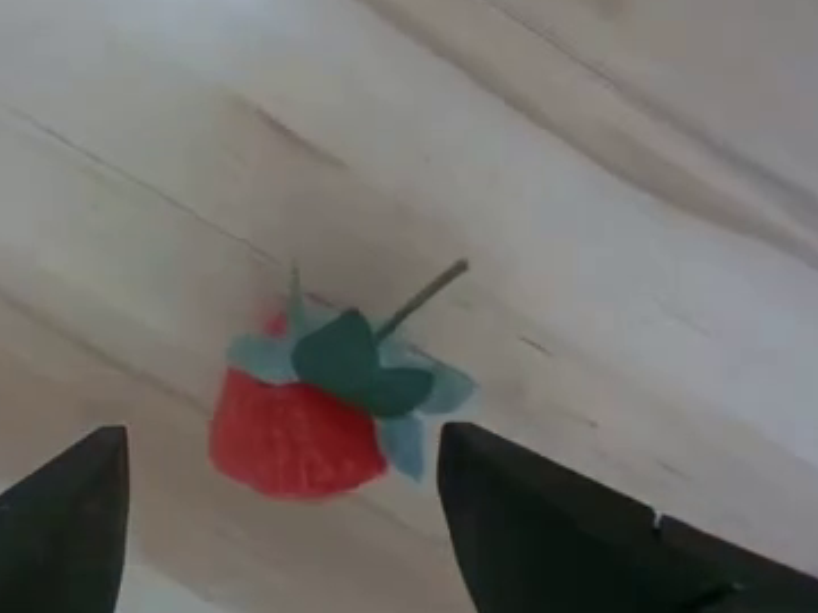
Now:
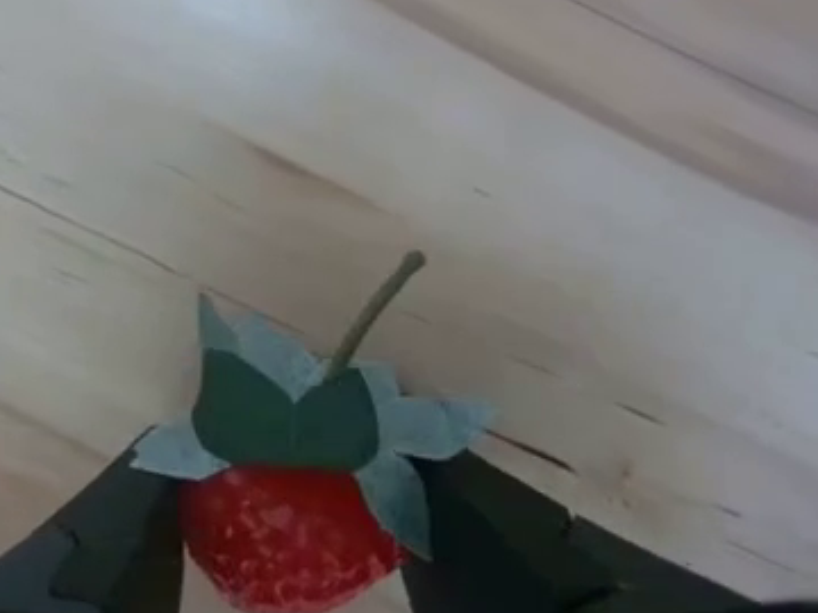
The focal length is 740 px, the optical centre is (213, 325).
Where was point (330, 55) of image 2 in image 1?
[324, 42]
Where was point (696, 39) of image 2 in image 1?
[605, 58]
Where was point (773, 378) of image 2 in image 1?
[634, 324]
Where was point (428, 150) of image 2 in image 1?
[394, 126]
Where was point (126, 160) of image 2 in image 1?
[150, 112]
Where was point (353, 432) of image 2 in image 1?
moved
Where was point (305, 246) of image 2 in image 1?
[291, 195]
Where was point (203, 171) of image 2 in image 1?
[213, 127]
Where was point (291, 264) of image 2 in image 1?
[279, 209]
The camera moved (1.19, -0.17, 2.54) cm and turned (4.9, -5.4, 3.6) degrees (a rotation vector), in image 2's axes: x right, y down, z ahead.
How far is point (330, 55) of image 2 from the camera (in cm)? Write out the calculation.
In image 1: (324, 42)
Lens distortion: small
Corrected for the turn = (324, 42) rotated by (-4.9, 5.4, -3.6) degrees = (376, 100)
Disparity in x = 376 - 330 = 46 px
Pixels from centre = 376 - 213 = 163 px
Depth = (focal length × move right - pixels from centre × move ahead) / disparity = (740 × 1.19 - 163 × 2.54) / 46 = (880.6 - 414.02) / 46 = 466.58 / 46 = 10.1 cm
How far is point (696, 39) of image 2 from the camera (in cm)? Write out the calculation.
In image 1: (605, 58)
Lens distortion: small
Corrected for the turn = (605, 58) rotated by (-4.9, 5.4, -3.6) degrees = (670, 88)
Disparity in y = 88 - 39 = 49 px
Pixels from centre = 88 - 325 = -237 px
Depth = (focal length × move down - pixels from centre × move ahead) / disparity = (740 × (-0.17) - (-237) × 2.54) / 49 = (-125.8 - (-601.98)) / 49 = 476.18 / 49 = 9.7 cm
